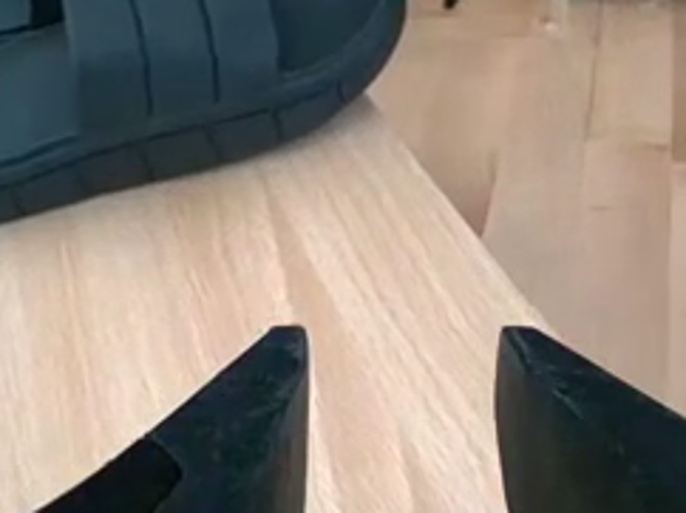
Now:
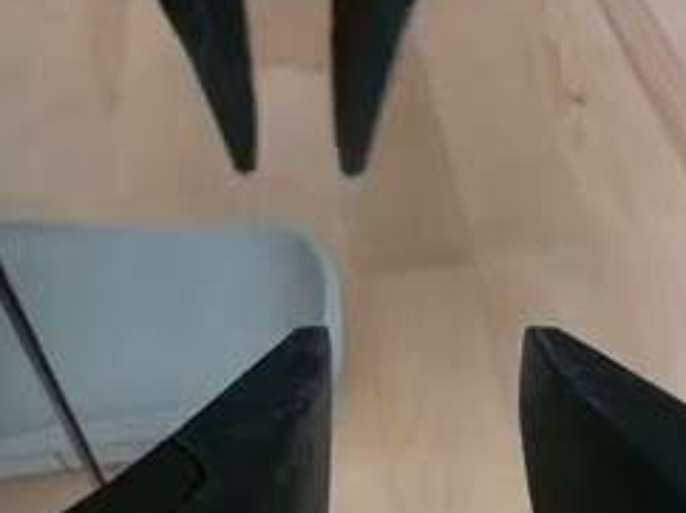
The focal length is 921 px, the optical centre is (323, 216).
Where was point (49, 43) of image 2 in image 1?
[593, 230]
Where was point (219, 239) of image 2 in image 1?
out of view
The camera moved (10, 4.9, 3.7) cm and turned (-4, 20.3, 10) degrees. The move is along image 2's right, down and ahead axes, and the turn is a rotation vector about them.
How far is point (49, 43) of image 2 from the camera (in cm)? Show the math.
Match in image 1: (593, 230)
Lens distortion: small
With the camera's turn undone = (593, 230) rotated by (4, -20.3, -10) degrees = (254, 149)
Disparity in x = 254 - 49 = 205 px
Pixels from centre = 254 - 323 = -69 px
Depth = (focal length * move right - pixels from centre * move ahead) / disparity = (921 * 10 - (-69) * 3.7) / 205 = (9210 - (-255.3)) / 205 = 9465.3 / 205 = 46.2 cm
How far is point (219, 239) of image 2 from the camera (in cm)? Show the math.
Match in image 1: out of view, so can't triangulate
Depth ≈ 33.9 cm
